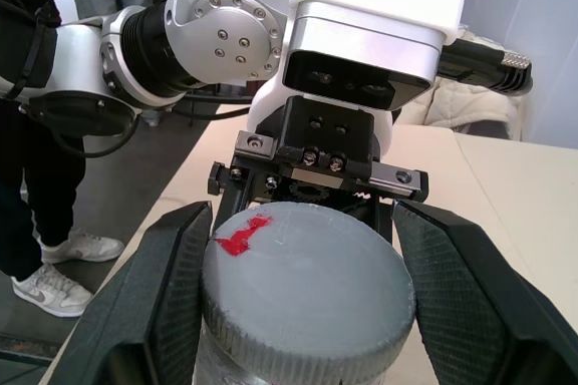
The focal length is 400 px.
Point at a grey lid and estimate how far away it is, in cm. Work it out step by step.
Pixel: (300, 289)
Endpoints: (205, 296), (412, 296)
Apparent size = 412 - 205 = 207 px
Actual size: about 4.4 cm
Depth = focal length * actual size / apparent size = 400 * 4.4 / 207 = 8.5 cm
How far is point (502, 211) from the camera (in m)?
0.490
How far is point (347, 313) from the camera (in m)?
0.077
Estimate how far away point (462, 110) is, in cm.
89.1
